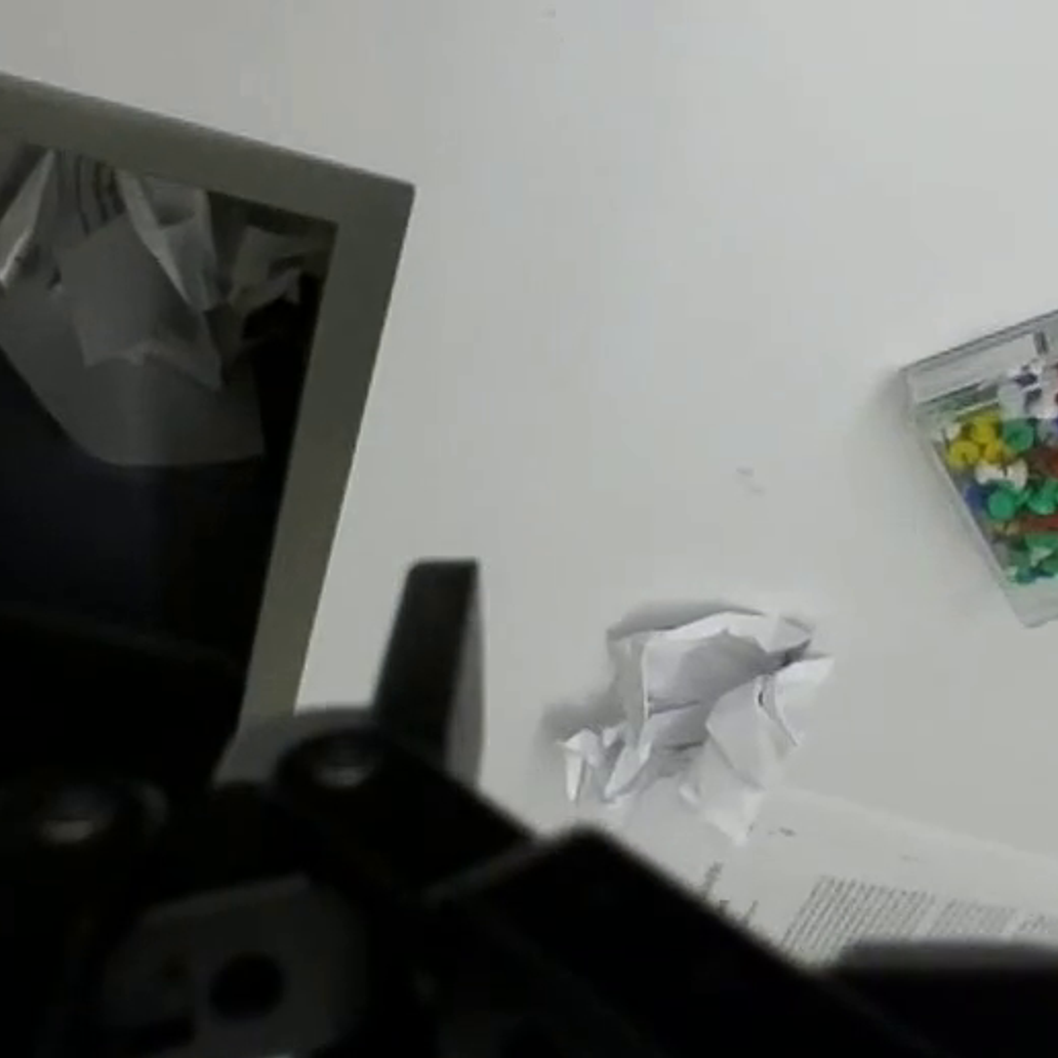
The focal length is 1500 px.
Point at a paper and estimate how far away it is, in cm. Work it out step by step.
Pixel: (712, 689)
Edges: (612, 681), (786, 759)
Size in the image = √((786 - 612)² + (759 - 681)²) = 191 px
Physical size ≈ 6.4 cm
Depth = focal length × physical size / size in the image = 1500 × 6.4 / 191 = 50.3 cm
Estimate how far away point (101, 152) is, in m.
0.39
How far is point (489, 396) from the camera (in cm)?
43.8
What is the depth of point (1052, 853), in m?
0.58
